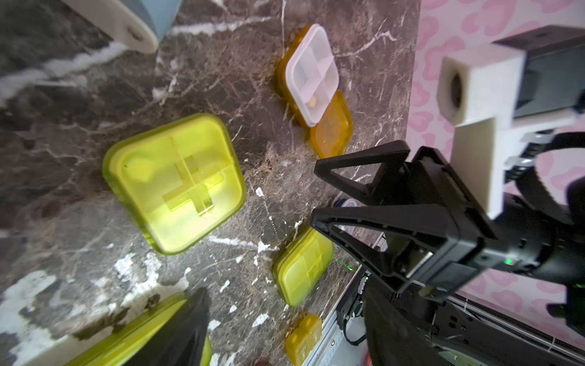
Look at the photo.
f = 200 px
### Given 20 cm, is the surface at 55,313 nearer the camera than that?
yes

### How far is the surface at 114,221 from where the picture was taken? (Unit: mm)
119 mm

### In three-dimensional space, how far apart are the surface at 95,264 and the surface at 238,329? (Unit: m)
0.151 m

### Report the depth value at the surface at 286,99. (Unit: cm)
19.5 cm

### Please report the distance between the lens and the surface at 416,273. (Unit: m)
0.131 m

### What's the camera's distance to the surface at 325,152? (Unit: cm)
25.0 cm

